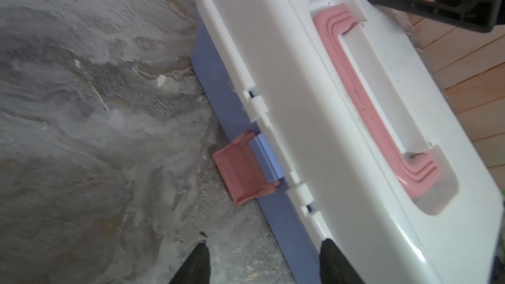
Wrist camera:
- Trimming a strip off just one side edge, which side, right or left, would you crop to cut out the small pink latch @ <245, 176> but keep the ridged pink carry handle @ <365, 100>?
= left
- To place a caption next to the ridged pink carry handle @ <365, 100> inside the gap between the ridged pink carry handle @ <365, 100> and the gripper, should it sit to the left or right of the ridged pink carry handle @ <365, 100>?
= left
